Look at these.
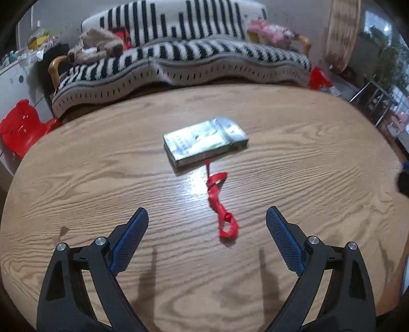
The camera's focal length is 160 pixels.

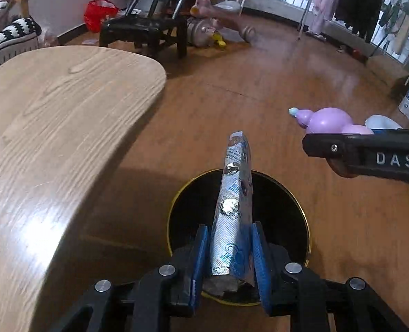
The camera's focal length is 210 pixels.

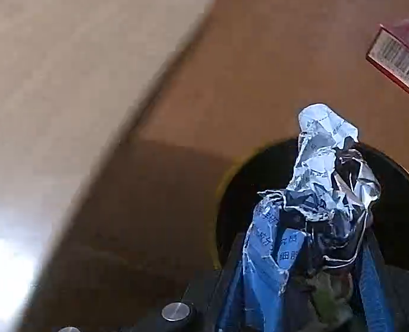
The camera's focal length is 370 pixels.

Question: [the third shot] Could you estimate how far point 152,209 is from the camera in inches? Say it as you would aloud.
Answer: twenty-six inches

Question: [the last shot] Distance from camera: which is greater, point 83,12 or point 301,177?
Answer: point 83,12

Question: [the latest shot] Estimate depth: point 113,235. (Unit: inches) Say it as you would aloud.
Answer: twenty-five inches

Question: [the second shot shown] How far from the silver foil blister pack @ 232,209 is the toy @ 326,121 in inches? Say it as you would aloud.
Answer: four inches

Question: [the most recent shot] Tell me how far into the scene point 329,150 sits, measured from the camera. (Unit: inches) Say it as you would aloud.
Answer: five inches

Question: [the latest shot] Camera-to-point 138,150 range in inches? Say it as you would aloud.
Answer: twenty-nine inches

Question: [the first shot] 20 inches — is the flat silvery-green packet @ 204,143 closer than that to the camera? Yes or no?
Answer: yes

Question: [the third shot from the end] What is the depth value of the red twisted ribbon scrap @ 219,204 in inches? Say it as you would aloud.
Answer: six inches

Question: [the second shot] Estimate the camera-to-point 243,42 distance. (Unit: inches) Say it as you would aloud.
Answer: sixty-two inches

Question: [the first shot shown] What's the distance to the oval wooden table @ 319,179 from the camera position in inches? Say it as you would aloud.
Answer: seven inches

